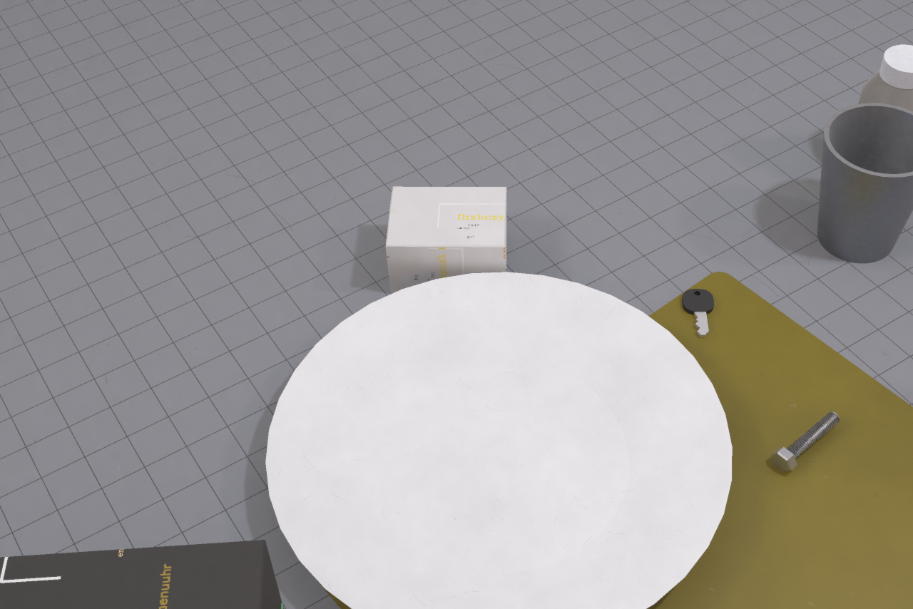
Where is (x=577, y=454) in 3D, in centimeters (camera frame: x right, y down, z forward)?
(6.9, 8.5, 71.0)

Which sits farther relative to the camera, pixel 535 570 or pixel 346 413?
pixel 346 413

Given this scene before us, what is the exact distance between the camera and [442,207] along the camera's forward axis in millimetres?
796

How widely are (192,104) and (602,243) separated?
1.107 feet

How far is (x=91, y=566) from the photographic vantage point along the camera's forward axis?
56.2 cm

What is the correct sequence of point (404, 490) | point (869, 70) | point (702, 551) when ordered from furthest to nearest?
point (869, 70), point (404, 490), point (702, 551)

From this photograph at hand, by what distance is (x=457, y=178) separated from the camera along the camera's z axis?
88.0 cm

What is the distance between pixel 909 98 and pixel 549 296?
268 mm

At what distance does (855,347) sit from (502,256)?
22.3 cm

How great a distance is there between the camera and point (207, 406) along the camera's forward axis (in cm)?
74.8

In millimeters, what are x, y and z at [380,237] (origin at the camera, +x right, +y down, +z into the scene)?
(-51, -45, 842)

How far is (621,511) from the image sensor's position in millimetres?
682

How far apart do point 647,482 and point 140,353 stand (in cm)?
32.2

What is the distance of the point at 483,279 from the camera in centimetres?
78.1

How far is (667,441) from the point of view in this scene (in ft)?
2.316

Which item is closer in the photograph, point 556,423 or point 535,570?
point 535,570

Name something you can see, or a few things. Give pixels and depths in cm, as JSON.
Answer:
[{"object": "key", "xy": [698, 307], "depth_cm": 78.4}, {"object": "box", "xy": [445, 233], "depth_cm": 78.0}]

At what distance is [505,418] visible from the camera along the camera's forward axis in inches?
28.71
